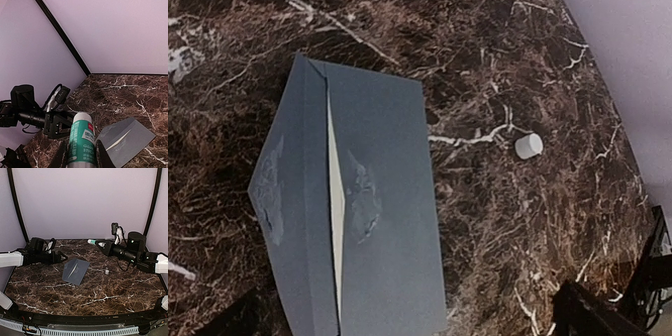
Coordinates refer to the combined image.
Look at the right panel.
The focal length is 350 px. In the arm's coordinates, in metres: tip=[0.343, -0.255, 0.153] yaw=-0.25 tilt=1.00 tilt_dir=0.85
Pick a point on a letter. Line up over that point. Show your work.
Letter: pixel (335, 183)
Spot straight below the gripper: (288, 284)
Offset right in the image ≈ 0.030 m
Offset up in the image ≈ 0.074 m
Image right, in the arm's axes = (cos(yaw), sin(yaw)) = (cos(-0.25), sin(-0.25)) = (0.969, -0.247)
Image up, in the arm's axes = (-sin(yaw), cos(yaw)) = (0.247, 0.969)
Move = offset right * image right + offset up * image up = 0.030 * (0.969, -0.247) + 0.074 * (0.247, 0.969) = (0.047, 0.064) m
Target = tip + move = (0.343, -0.255) + (0.047, 0.064) = (0.390, -0.191) m
Distance to move = sqrt(0.047^2 + 0.064^2) = 0.079 m
Lined up before the move (within 0.02 m)? 0.079 >= 0.02, so no
